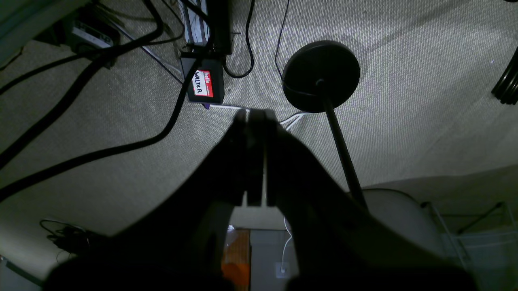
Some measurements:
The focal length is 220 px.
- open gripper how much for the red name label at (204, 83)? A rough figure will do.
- 5 cm
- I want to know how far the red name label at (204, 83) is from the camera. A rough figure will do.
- 57 cm
